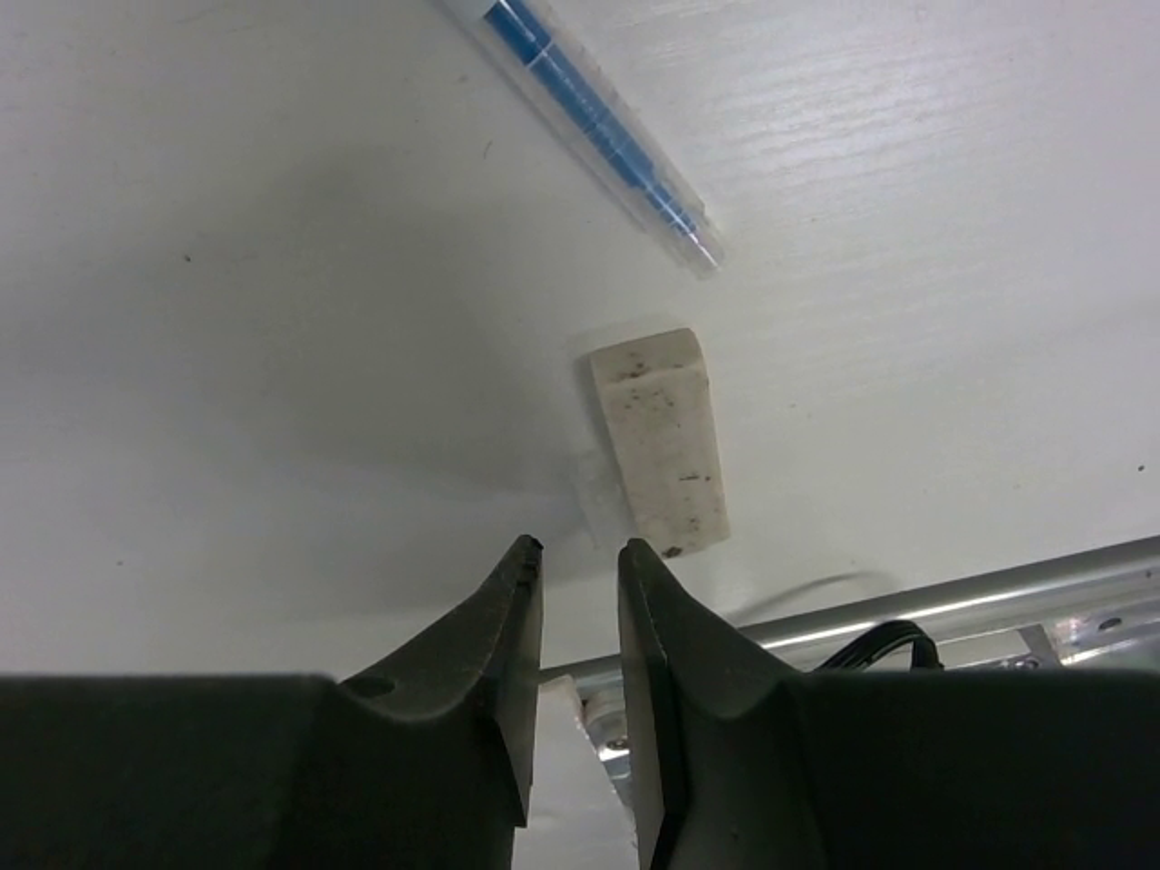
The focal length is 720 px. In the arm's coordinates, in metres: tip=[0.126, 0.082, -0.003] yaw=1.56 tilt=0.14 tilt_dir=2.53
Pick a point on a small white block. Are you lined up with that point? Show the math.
Small white block: at (649, 379)
Going straight down, the gripper lands at: (573, 495)
Gap right in the picture ~ 0.015 m
Gap up in the picture ~ 0.037 m
Picture right, in the arm's axes = (cos(yaw), sin(yaw)) = (cos(1.56), sin(1.56)) = (0.011, 1.000)
Picture up, in the arm's axes = (-sin(yaw), cos(yaw)) = (-1.000, 0.011)
Move = gap right * picture right + gap up * picture up = 0.015 * (0.011, 1.000) + 0.037 * (-1.000, 0.011) = (-0.037, 0.015) m
Goal = tip + move = (0.126, 0.082) + (-0.037, 0.015) = (0.089, 0.097) m
Distance to move = sqrt((-0.037)**2 + 0.015**2) = 0.040 m
Lined up (within 0.02 m)? 0.040 >= 0.02, so no
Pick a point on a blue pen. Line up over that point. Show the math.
Blue pen: at (550, 67)
Going straight down, the gripper lands at: (573, 495)
Gap right in the picture ~ -0.001 m
Gap up in the picture ~ 0.090 m
Picture right, in the arm's axes = (cos(yaw), sin(yaw)) = (cos(1.56), sin(1.56)) = (0.011, 1.000)
Picture up, in the arm's axes = (-sin(yaw), cos(yaw)) = (-1.000, 0.011)
Move = gap right * picture right + gap up * picture up = -0.001 * (0.011, 1.000) + 0.090 * (-1.000, 0.011) = (-0.090, 0.000) m
Goal = tip + move = (0.126, 0.082) + (-0.090, 0.000) = (0.036, 0.082) m
Distance to move = sqrt((-0.090)**2 + 0.000**2) = 0.090 m
Lined up before moving (within 0.02 m)? 0.090 >= 0.02, so no
